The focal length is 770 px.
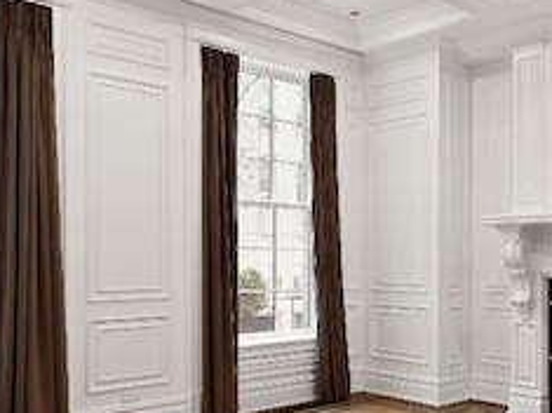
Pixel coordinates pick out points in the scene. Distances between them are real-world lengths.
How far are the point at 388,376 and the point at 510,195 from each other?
1.86 m

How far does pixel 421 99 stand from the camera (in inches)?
245

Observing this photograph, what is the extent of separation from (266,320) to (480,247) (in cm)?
184

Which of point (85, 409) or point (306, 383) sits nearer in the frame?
point (85, 409)

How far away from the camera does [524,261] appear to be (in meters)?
5.42

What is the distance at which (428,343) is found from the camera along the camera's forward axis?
6.04m

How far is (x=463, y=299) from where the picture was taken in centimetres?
616

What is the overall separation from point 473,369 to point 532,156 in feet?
6.22

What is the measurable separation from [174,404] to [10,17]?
8.72ft

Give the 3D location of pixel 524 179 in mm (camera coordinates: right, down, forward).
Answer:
(1847, -214, 5506)

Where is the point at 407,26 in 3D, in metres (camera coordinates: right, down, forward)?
(1.04, -1.40, 6.02)

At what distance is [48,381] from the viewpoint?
16.4ft

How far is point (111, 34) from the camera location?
5.51 m

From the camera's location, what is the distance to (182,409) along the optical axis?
5621mm

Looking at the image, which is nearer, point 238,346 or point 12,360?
point 12,360

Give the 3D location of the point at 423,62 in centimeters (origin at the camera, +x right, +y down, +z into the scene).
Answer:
(121, -117, 621)

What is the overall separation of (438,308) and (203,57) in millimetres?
2559

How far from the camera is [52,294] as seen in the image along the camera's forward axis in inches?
198

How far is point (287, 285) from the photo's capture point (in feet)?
21.2

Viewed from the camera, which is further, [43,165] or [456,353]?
[456,353]

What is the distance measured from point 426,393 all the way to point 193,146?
8.53ft
